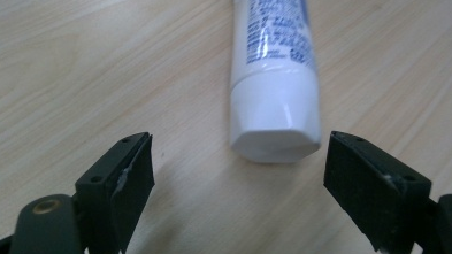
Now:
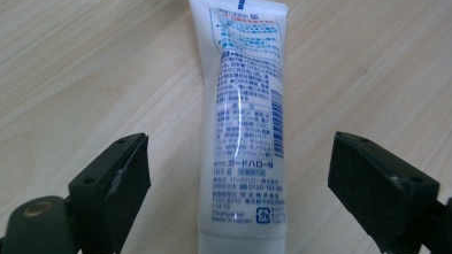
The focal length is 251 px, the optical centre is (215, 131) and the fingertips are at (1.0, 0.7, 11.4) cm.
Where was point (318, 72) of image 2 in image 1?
[335, 6]
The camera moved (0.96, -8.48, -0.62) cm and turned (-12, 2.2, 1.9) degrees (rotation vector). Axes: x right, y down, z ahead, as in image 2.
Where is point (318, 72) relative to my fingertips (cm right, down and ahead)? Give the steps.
Same point in image 1: (335, 6)
Lens distortion: small
With the camera's turn undone = (335, 6) rotated by (12, -2.2, -1.9) degrees = (334, -70)
Parallax in y = -70 - 72 = -142 px
Pixels from centre = -70 - 131 = -201 px
Depth = (focal length * move down - pixels from centre * move ahead) / parallax = (251 * (-8.48) - (-201) * (-0.62)) / (-142) = (-2128.48 - 124.62) / (-142) = -2253.1 / (-142) = 15.9 cm
Right of the camera = (x - centre x) * depth / focal length = (318 - 215) * 15.9 / 251 = 6.5 cm
Down from the camera = (y - centre y) * depth / focal length = (72 - 131) * 15.9 / 251 = -3.7 cm
Offset = (right, down, depth) - fingertips = (6.5, -3.7, 15.9) - (1.0, 0.7, 11.4) = (5.5, -4.4, 4.5) cm
Would closing now pinch that exact spot? no
